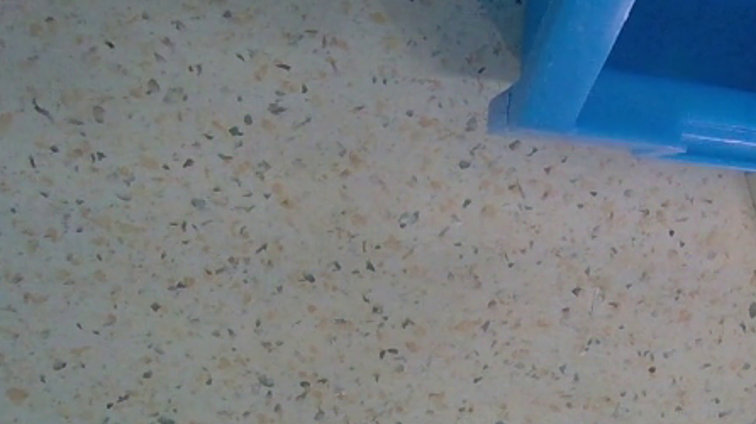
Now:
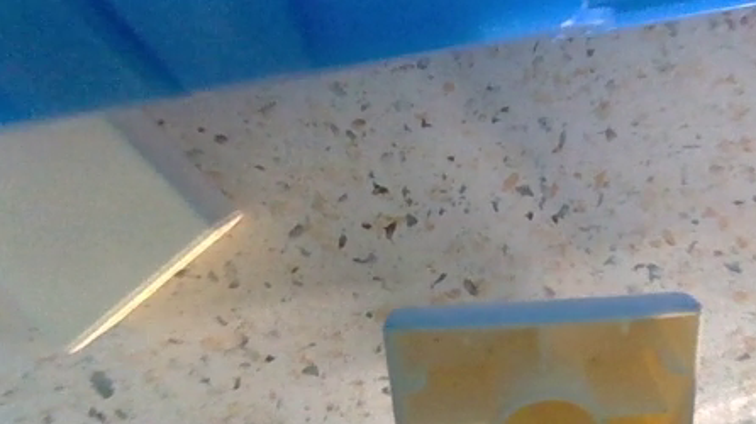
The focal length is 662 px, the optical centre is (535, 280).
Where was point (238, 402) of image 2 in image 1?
out of view
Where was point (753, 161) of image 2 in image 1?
out of view
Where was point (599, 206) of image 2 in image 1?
out of view
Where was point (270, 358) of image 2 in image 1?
out of view
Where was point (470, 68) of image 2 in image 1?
out of view
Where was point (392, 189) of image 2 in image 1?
out of view
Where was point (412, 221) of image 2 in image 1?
out of view
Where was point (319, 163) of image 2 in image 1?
out of view
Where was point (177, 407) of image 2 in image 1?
out of view
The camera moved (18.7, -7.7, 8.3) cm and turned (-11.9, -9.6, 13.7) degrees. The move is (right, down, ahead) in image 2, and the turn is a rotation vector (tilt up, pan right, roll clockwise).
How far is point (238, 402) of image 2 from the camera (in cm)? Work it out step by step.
Same point in image 1: out of view, so can't triangulate
Depth by eye: about 12.8 cm
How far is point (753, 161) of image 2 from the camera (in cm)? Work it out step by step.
Same point in image 1: out of view, so can't triangulate
Depth by eye: about 12.9 cm
